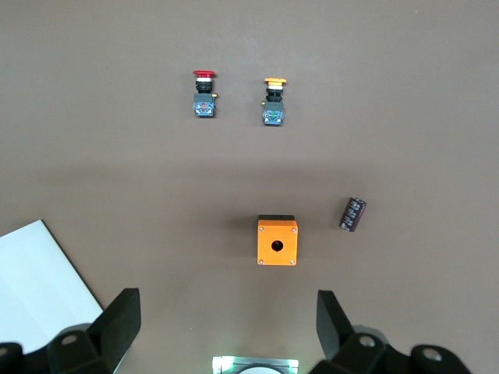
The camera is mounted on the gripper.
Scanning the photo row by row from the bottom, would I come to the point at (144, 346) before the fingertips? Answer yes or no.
Yes.
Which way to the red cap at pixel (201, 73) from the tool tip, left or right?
Left.
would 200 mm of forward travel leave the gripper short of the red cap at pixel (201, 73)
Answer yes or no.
Yes.
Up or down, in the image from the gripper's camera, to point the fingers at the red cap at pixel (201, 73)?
Up.
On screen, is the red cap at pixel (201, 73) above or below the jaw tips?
Above.
